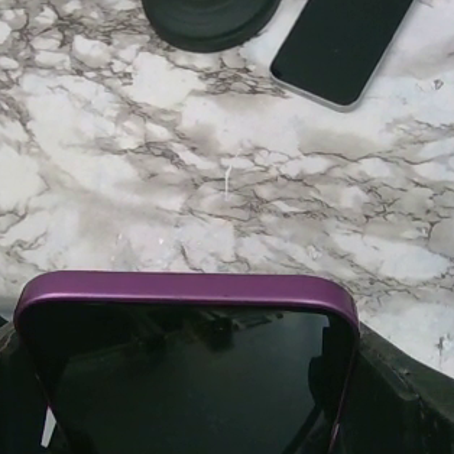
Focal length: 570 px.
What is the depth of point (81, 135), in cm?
44.0
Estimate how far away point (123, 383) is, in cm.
12.5
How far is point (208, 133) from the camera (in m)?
0.418
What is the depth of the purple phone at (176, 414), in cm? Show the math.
Actual size ~ 6.7 cm
Endpoints: (52, 412), (343, 417)
Size in the image = sqrt((343 - 52)**2 + (417 - 412)**2) = 291 px
Depth = focal length * actual size / size in the image = 570 * 6.7 / 291 = 13.1 cm
